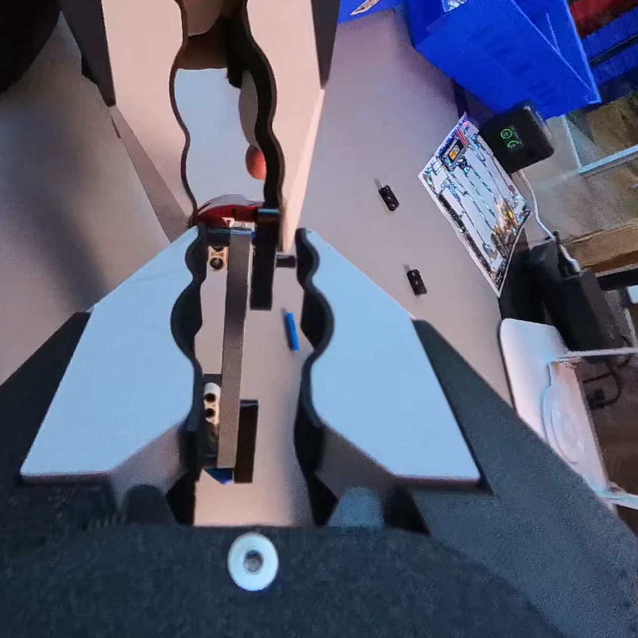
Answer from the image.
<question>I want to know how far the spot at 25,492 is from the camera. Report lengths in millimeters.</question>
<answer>58 millimeters</answer>
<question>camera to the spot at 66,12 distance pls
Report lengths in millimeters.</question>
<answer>106 millimeters</answer>
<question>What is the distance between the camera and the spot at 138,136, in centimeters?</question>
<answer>12.5 centimeters</answer>
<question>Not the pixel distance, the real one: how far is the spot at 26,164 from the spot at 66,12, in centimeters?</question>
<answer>9.3 centimeters</answer>
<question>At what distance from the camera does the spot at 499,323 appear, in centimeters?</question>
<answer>47.2 centimeters</answer>
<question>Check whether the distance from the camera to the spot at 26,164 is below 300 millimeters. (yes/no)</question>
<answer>yes</answer>
